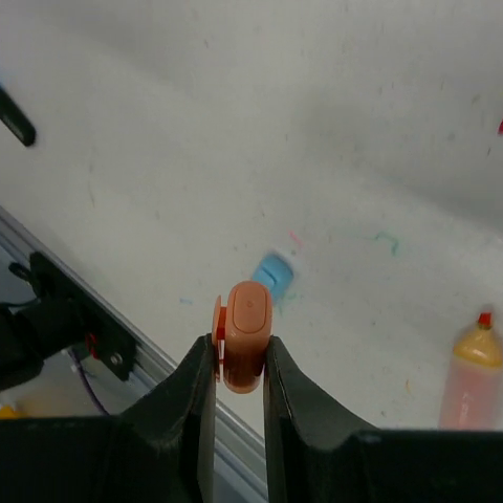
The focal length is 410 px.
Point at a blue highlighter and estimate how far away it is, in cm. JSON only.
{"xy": [274, 272], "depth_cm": 27.6}
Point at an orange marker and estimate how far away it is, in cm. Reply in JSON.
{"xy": [474, 376], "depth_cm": 21.3}
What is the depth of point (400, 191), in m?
0.216
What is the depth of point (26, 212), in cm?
51.7
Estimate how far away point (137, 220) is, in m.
0.373
